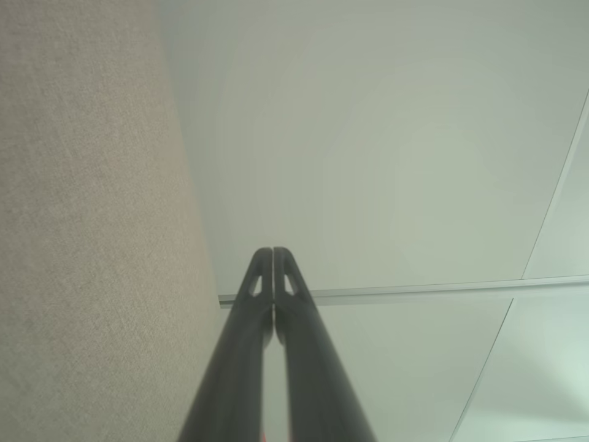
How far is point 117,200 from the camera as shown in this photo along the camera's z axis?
0.227 m

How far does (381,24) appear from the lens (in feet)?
1.350

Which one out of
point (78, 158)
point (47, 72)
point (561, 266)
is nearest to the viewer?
point (47, 72)

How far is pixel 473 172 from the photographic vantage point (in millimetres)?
474

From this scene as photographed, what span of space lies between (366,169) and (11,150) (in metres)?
0.425

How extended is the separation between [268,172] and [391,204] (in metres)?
0.210

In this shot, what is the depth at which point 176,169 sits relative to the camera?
351 millimetres

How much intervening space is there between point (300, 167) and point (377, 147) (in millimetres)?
122

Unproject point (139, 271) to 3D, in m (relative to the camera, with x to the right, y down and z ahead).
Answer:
(-0.134, 0.044, 0.255)

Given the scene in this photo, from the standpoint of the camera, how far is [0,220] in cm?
13.4

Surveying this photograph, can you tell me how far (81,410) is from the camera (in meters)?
0.184

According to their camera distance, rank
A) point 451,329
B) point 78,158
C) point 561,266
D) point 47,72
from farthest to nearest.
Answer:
point 451,329 > point 561,266 > point 78,158 > point 47,72

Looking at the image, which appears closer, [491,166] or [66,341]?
[66,341]

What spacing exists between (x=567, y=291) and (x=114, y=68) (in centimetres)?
91.0

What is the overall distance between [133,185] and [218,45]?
1.111 ft

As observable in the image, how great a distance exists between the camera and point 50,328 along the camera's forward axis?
0.533 feet

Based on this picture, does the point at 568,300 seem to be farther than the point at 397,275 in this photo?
Yes

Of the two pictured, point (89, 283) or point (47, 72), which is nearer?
point (47, 72)

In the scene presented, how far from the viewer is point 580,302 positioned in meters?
0.697

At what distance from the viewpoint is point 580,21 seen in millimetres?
408

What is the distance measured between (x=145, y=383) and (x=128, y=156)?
0.198 meters

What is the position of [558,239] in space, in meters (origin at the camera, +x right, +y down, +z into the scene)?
(0.484, 0.034, 0.570)

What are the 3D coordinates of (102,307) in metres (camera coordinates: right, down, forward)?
(-0.136, 0.062, 0.206)
